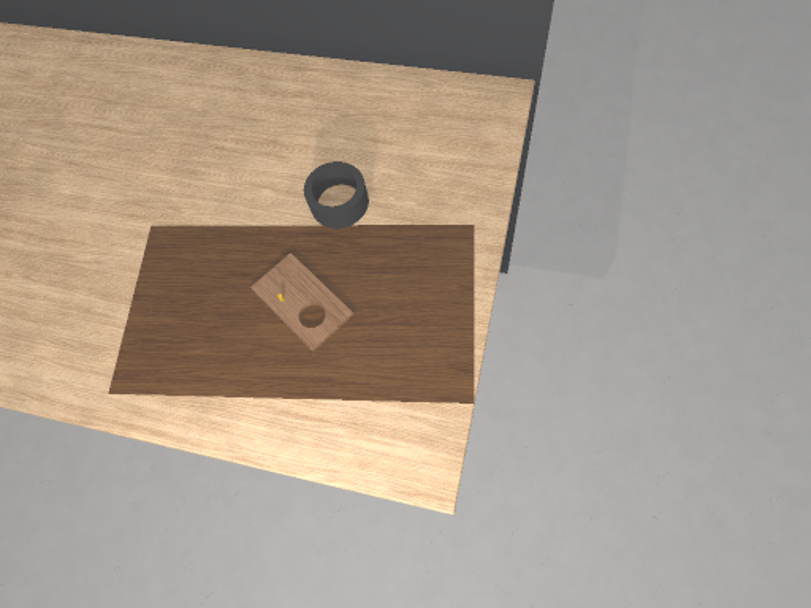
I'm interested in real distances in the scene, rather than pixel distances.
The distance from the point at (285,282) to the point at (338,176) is 21.0 cm.
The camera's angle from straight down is 24 degrees.
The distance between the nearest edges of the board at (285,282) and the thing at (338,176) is 7.4 cm.
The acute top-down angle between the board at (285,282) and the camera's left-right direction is 46 degrees.
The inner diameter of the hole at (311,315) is 4.4 cm.
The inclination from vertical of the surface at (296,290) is 90 degrees.
